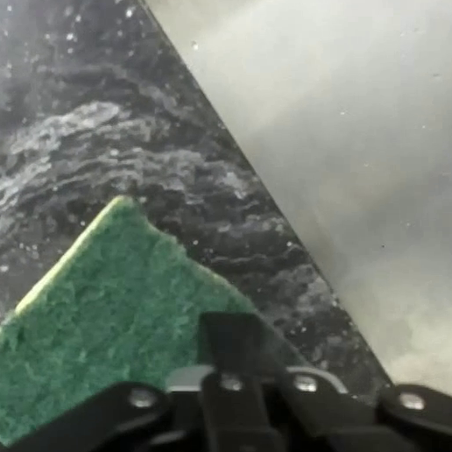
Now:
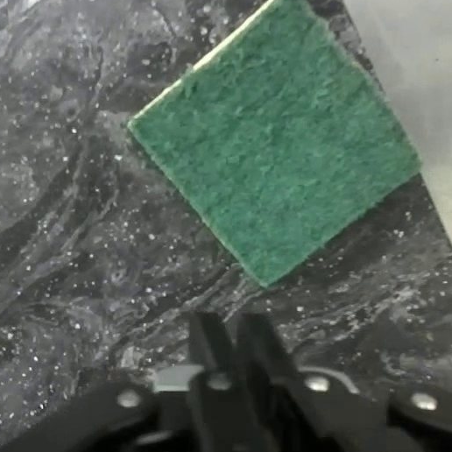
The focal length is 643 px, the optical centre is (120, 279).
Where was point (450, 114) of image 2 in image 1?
[406, 300]
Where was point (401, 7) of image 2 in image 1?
[339, 198]
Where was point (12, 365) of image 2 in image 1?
out of view
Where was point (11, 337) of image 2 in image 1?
out of view
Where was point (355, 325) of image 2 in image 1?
out of view
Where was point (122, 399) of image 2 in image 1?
on the gripper
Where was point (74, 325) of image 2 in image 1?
out of view
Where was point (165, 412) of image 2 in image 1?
on the gripper
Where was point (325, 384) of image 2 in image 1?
on the gripper
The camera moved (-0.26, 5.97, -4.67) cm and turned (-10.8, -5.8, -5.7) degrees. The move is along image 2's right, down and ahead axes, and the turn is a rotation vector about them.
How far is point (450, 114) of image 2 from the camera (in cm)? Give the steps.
In image 1: (406, 300)
Lens distortion: small
Corrected for the turn = (406, 300) rotated by (10.8, 5.8, 5.7) degrees = (493, 210)
Shift in y = 210 - 114 = 96 px
Pixels from centre = 210 - 279 = -69 px
Depth = (focal length * move down - pixels from centre * move ahead) / shift = (643 * 5.97 - (-69) * (-4.67)) / 96 = (3838.71 - 322.23) / 96 = 3516.48 / 96 = 36.6 cm
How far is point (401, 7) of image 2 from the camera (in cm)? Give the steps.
In image 1: (339, 198)
Lens distortion: small
Corrected for the turn = (339, 198) rotated by (10.8, 5.8, 5.7) degrees = (439, 92)
Shift in y = 92 - 7 = 85 px
Pixels from centre = 92 - 279 = -187 px
Depth = (focal length * move down - pixels from centre * move ahead) / shift = (643 * 5.97 - (-187) * (-4.67)) / 85 = (3838.71 - 873.29) / 85 = 2965.42 / 85 = 34.9 cm
